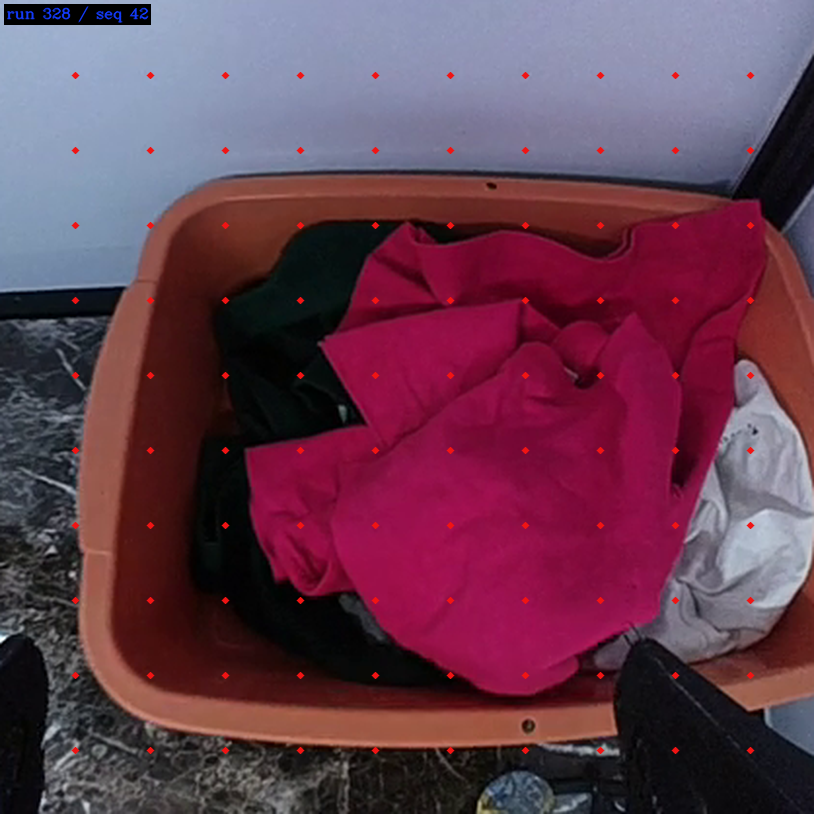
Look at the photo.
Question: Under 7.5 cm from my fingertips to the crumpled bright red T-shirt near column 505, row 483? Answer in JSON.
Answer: {"result": false}

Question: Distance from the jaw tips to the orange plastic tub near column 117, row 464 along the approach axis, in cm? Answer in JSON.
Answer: {"result_cm": 17.5}

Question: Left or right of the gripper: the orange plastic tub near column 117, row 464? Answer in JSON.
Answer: {"result": "left"}

